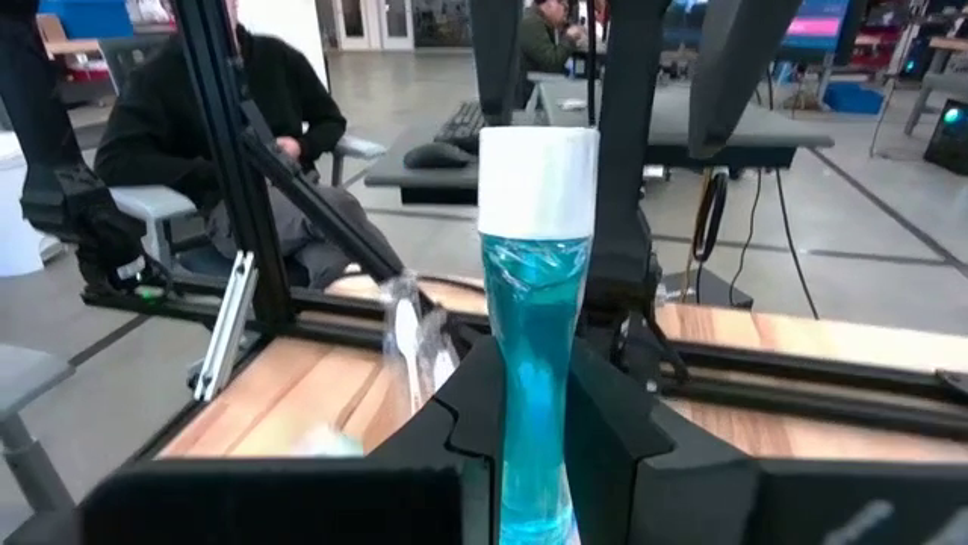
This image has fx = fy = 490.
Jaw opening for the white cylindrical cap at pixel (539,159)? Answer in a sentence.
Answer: The span of the white cylindrical cap at pixel (539,159) from edge to edge is 0.021 m.
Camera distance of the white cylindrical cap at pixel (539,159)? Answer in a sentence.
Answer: Seen from the camera, the white cylindrical cap at pixel (539,159) lies at a depth of 0.083 m.
